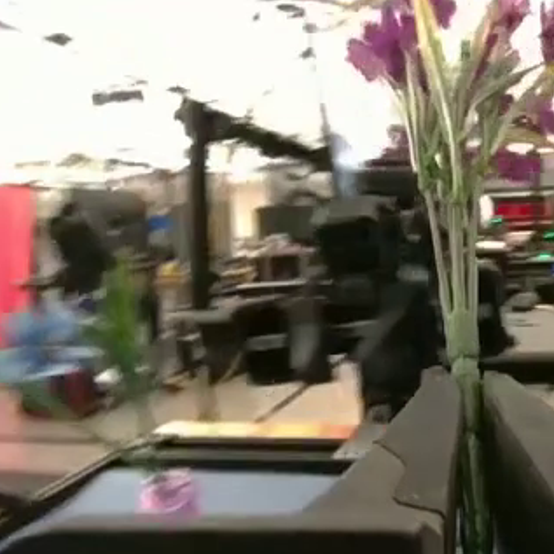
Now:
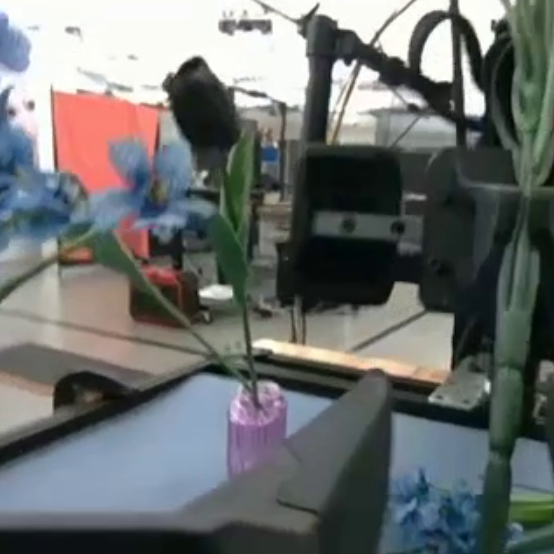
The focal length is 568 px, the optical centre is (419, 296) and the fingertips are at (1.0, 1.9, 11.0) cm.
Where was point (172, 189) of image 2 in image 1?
[62, 336]
